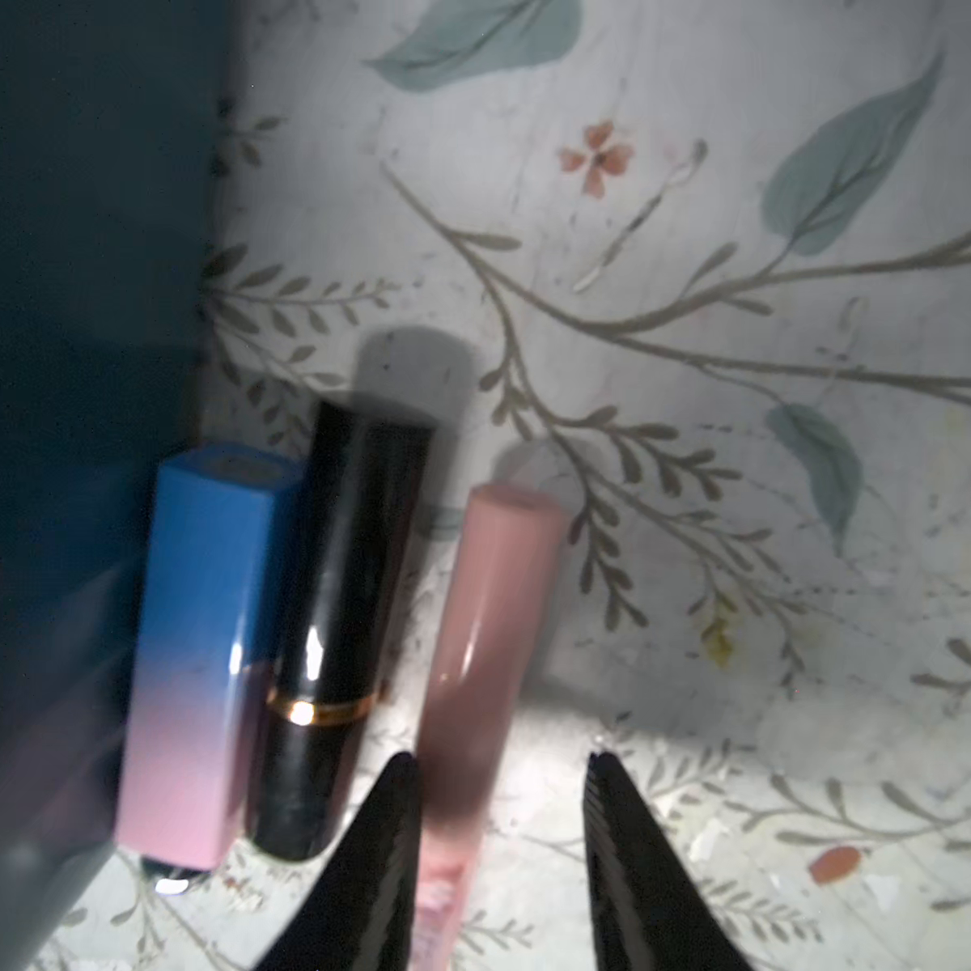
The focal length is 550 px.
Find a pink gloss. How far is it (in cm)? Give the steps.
Location: (488, 612)
Edge pixels: (421, 718), (506, 737)
Span in pixels = √((506 - 421)² + (737 - 718)²) = 87 px
Physical span ≈ 1.5 cm
Depth = focal length × physical span / span in pixels = 550 × 1.5 / 87 = 9.5 cm
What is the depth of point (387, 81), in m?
0.09
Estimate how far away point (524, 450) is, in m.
0.10
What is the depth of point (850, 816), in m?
0.11
